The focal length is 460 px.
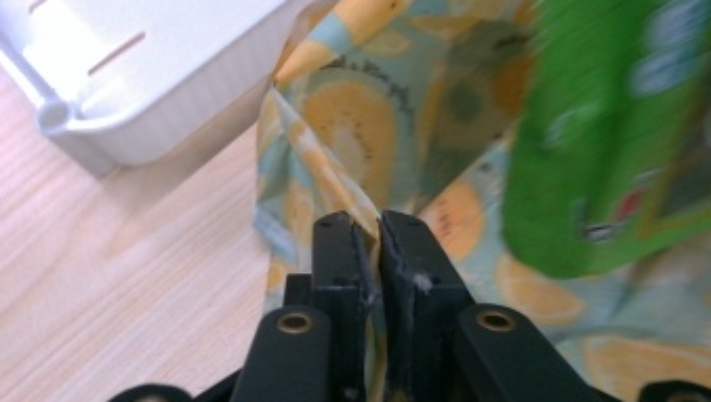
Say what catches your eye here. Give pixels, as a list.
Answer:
- packet [621,123]

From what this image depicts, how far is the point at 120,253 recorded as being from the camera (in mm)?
177

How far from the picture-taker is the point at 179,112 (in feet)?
0.590

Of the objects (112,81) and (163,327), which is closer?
(163,327)

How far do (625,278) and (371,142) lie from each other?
0.345 feet

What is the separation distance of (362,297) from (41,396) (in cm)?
14.5

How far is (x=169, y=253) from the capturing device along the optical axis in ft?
0.581

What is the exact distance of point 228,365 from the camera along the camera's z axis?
159 millimetres

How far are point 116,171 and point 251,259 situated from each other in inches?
2.93

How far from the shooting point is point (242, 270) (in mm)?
174

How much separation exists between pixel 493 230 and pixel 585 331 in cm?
4.7

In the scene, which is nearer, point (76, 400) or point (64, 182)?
point (76, 400)

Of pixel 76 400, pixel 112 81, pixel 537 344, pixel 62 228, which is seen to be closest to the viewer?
pixel 537 344

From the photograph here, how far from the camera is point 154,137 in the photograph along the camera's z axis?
0.180 metres

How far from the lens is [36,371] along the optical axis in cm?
15.7

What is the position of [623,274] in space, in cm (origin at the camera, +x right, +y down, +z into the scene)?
(9.7, 2.7, 17.0)

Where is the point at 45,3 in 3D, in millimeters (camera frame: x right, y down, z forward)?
(-164, -104, 234)

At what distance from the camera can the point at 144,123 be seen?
17.0 cm
